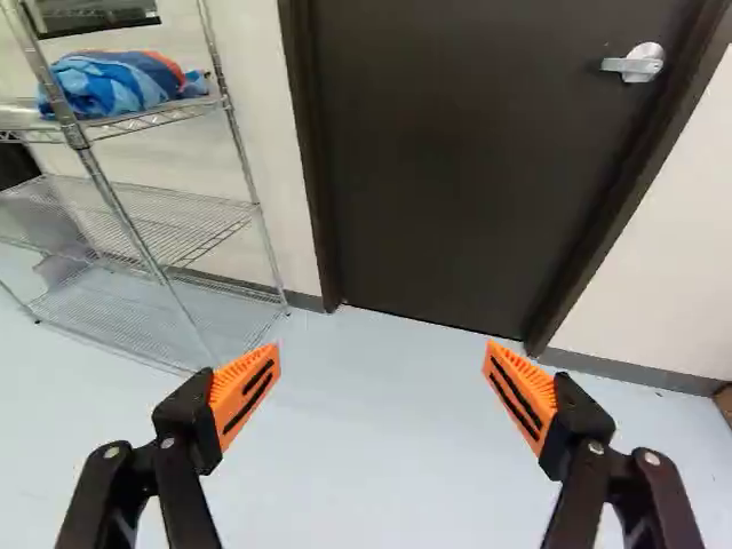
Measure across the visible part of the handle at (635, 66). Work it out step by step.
Real size ≈ 7.1 cm
Edges: (629, 51), (642, 83)
Apparent size = sqrt((642 - 629)^2 + (83 - 51)^2) = 35 px
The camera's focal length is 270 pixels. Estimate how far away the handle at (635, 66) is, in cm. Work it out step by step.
Distance = focal length * real size / apparent size = 270 * 7.1 / 35 = 54.8 cm
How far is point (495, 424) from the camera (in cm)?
91.5
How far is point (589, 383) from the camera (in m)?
1.034
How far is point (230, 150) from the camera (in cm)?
87.4
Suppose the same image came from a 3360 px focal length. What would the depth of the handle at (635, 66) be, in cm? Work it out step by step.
Distance = focal length * real size / apparent size = 3360 * 7.1 / 35 = 681.6 cm
